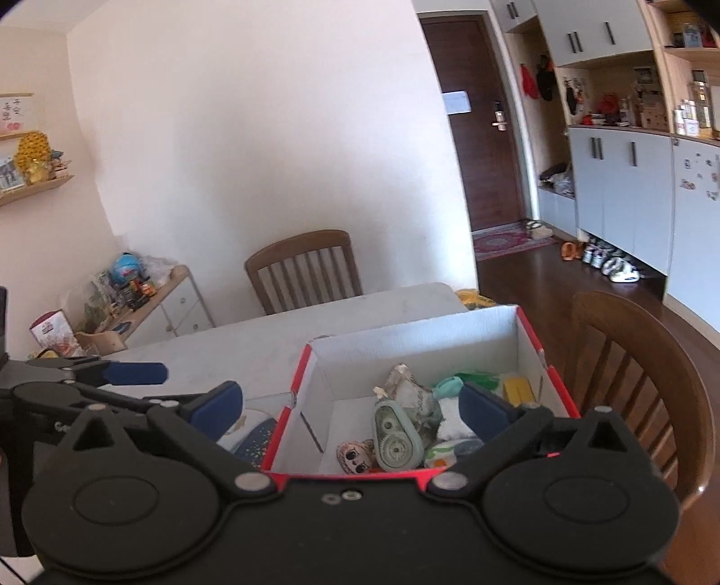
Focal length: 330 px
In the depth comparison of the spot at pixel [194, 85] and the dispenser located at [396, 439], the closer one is the dispenser located at [396, 439].
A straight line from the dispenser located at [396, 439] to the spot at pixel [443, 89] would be 2.97 m long.
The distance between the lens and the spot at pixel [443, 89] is 2.37 m.
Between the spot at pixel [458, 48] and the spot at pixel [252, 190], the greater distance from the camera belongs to the spot at pixel [458, 48].
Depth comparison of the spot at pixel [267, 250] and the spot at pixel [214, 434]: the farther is the spot at pixel [267, 250].
